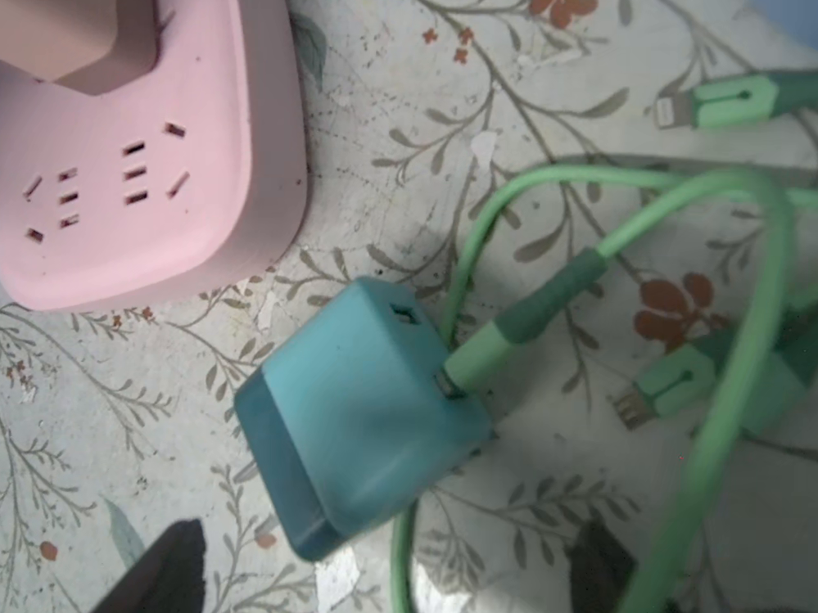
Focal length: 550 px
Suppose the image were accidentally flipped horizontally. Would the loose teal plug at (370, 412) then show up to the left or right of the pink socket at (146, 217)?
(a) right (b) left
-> (b)
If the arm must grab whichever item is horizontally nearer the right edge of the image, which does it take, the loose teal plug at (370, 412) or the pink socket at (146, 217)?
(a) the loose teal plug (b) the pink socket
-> (a)
